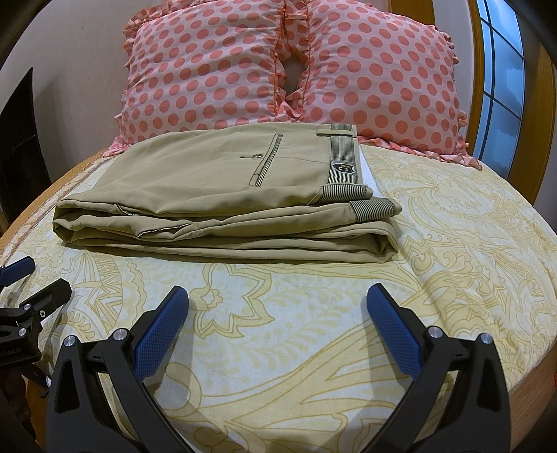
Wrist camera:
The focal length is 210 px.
[request] Quick one: depth of the spot at (365, 331)? Round it.
[reply] about 4 in
[request] Out of the spot at (345, 308) and the spot at (400, 388), which is closer in?
[reply] the spot at (400, 388)
[request] Find how much deeper the spot at (163, 113) is than the spot at (236, 260) in this image. Round it.
[reply] about 10 in
[request] distance from camera to the spot at (173, 246)? Round it.
[reply] about 5 in
